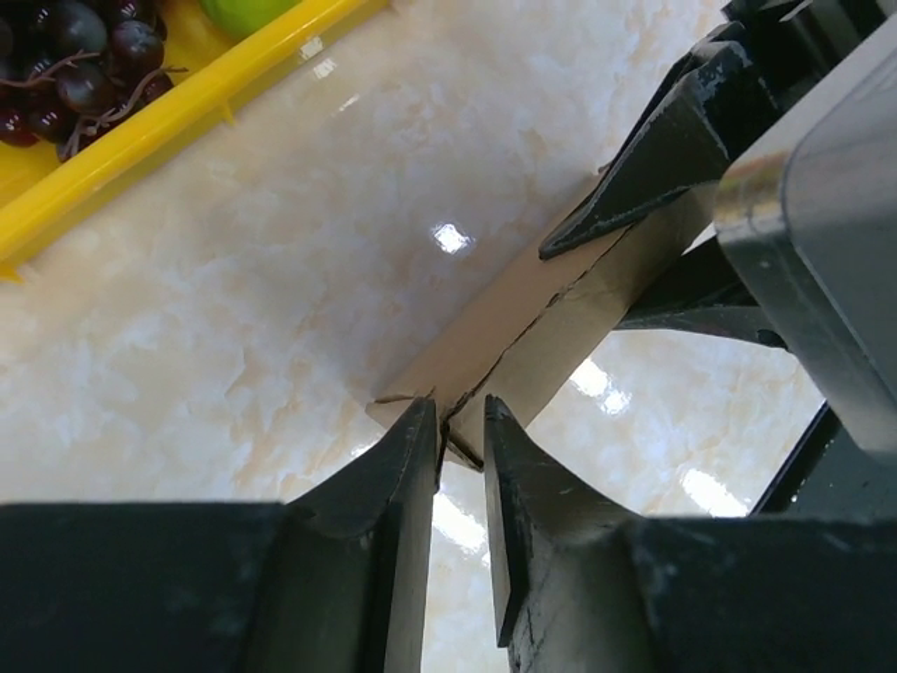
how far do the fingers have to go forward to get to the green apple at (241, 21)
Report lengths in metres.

0.189

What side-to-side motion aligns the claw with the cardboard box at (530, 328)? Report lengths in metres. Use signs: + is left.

-0.021

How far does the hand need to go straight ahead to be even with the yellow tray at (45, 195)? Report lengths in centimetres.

9.6

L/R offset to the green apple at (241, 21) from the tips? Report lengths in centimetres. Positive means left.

10.1

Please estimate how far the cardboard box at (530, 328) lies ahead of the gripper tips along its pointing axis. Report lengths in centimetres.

2.6

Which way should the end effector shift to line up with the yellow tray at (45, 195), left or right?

left

